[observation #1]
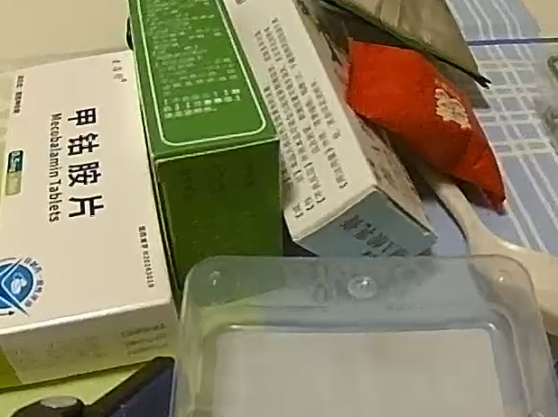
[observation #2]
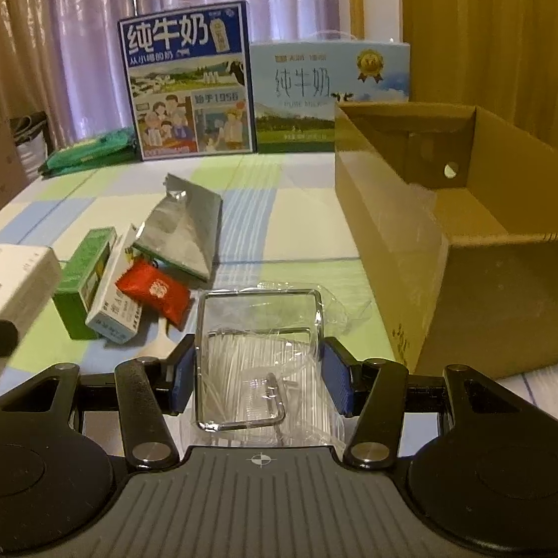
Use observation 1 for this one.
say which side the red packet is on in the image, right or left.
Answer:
right
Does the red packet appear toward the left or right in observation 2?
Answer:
left
